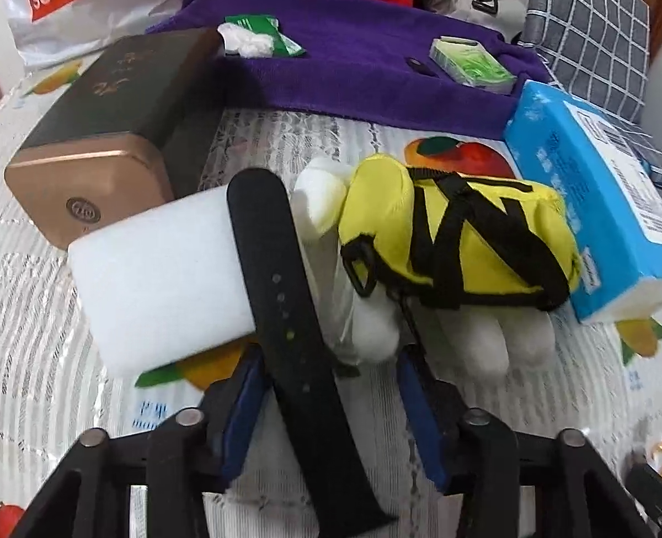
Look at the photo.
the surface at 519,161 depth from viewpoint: 20.6cm
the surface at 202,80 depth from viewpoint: 14.0cm
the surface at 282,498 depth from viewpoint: 9.9cm
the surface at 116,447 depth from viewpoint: 6.4cm
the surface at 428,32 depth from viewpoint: 30.1cm
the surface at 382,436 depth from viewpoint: 11.5cm
